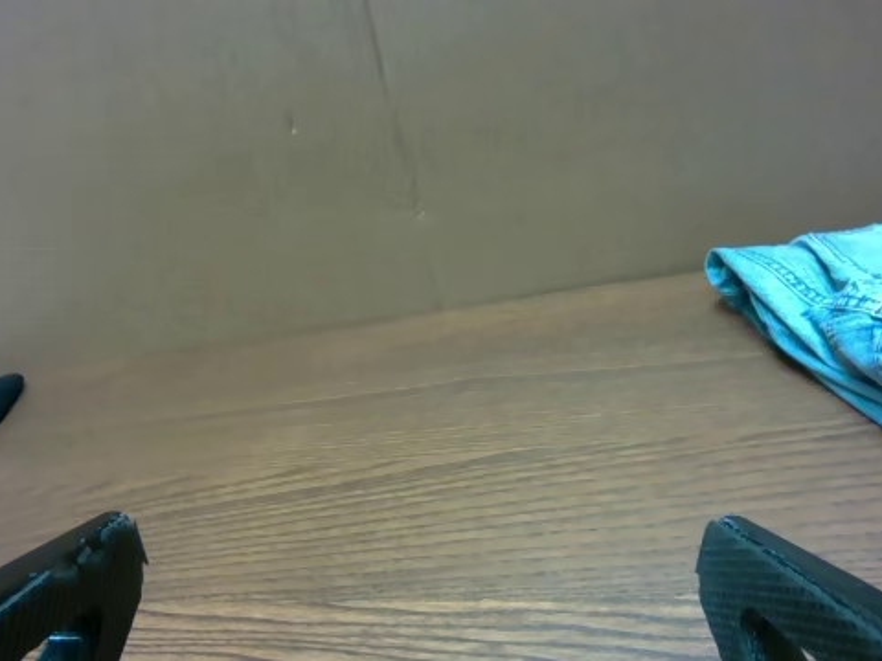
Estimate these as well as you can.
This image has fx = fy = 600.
The denim is on the left or the right of the end effector? Answer in a sentence.
Relative to the gripper, the denim is on the right.
After going 400 mm forward, am I still short of the denim? Return a boolean.
False
